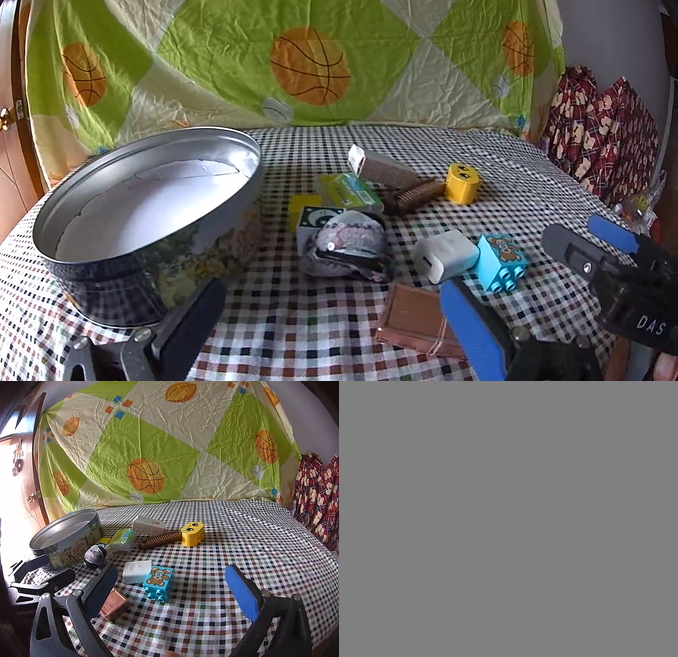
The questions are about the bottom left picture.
- Of the copper box seen at <114, 604> and the checked cloth seen at <244, 542>, which is a longer way from the camera? Format: JSON
- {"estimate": "checked cloth"}
- Of the yellow face block seen at <193, 535> and the blue bear brick seen at <159, 581>, which is a longer way from the camera? Format: JSON
- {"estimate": "yellow face block"}
- Of the white charger seen at <136, 571> and the brown comb seen at <159, 540>, which is a longer way from the camera? Format: JSON
- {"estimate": "brown comb"}
- Of the grey-white box seen at <148, 525> and point <106, 441>, which is a longer way from the camera? Format: JSON
- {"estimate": "point <106, 441>"}
- Of the round cookie tin seen at <68, 538> and point <241, 486>, which is a longer way from the camera? Format: JSON
- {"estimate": "point <241, 486>"}
- Of the green box seen at <124, 538> and the knitted pouch seen at <94, 556>, which is a longer way from the camera? Format: JSON
- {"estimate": "green box"}
- I'm checking: point <187, 553> further than 130 mm from the camera? Format: JSON
- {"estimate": true}
